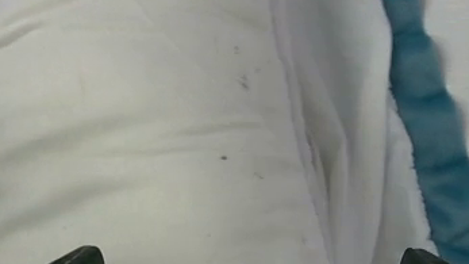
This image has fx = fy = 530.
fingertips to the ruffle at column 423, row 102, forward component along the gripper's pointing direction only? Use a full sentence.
Along the tool axis, the ruffle at column 423, row 102 sits beyond the tool tip by 0.174 metres.
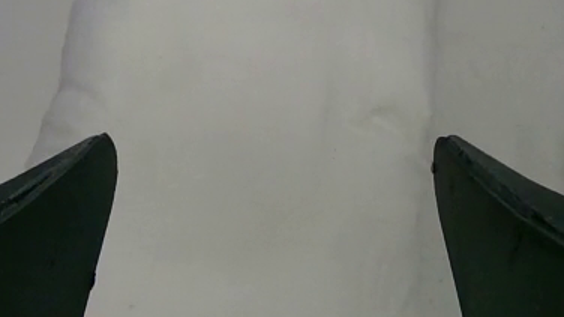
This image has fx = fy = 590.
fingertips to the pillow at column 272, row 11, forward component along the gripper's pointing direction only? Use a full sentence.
Along the tool axis, the pillow at column 272, row 11 sits beyond the tool tip by 0.212 metres.
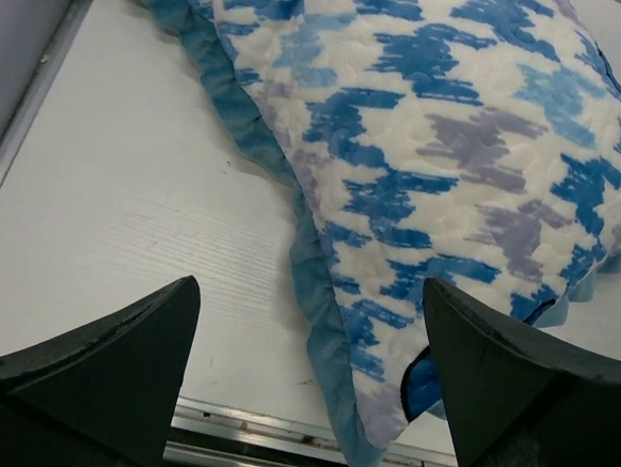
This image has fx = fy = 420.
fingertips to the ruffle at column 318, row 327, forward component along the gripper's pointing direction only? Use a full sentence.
Along the tool axis, the ruffle at column 318, row 327 sits beyond the tool tip by 0.084 metres.
